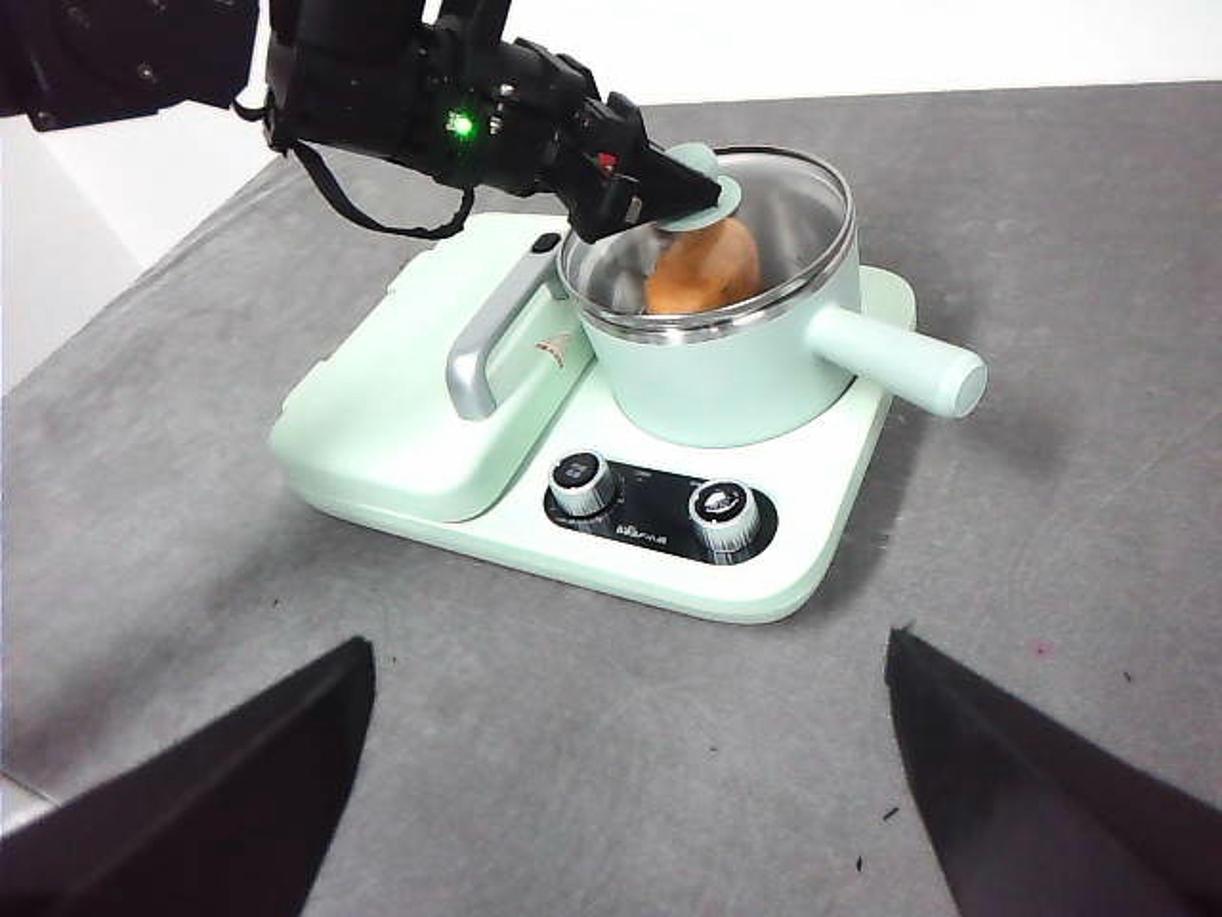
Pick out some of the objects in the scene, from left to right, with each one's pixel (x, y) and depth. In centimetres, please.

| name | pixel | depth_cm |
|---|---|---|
| mint green electric cooker | [510, 398] | 50.0 |
| orange brown food item | [715, 266] | 44.7 |
| mint green pot | [757, 369] | 43.1 |

